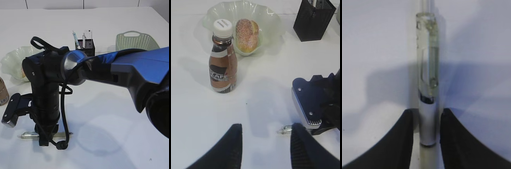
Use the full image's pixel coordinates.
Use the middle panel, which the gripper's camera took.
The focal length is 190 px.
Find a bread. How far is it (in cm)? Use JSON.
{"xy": [246, 35], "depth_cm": 48.3}
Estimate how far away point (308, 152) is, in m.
0.084
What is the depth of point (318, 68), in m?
0.529
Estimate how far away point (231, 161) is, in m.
0.090
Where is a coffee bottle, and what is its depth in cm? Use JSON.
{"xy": [222, 66], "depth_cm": 36.5}
